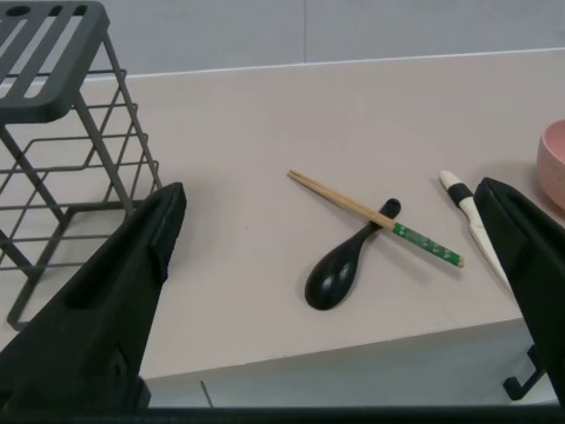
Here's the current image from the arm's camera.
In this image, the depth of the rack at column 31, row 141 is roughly 53.3 centimeters.
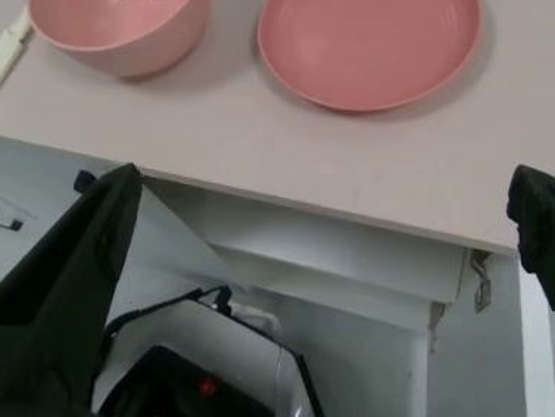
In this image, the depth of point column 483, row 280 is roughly 40.4 centimeters.
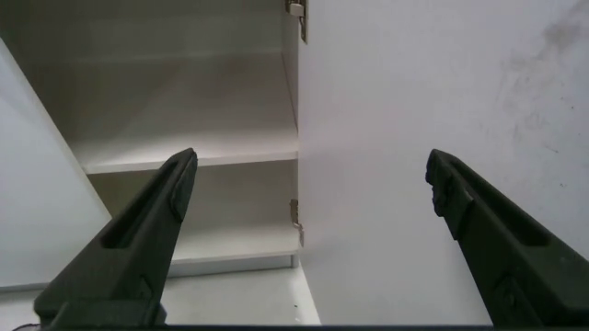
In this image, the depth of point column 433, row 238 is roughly 18.3 centimeters.
